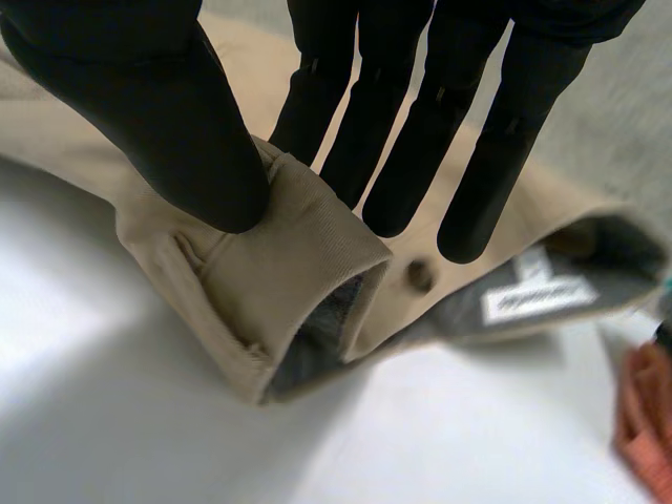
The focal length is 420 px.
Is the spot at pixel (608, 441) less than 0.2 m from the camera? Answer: no
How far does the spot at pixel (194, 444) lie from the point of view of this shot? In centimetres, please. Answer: Roughly 15.4 cm.
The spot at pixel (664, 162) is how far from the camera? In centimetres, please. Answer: Around 51.7 cm.
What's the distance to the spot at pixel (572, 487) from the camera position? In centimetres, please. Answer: Estimated at 22.0 cm.
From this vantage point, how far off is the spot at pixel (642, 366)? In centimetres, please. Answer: Depth: 33.8 cm.
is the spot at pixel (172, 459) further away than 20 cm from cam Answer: no
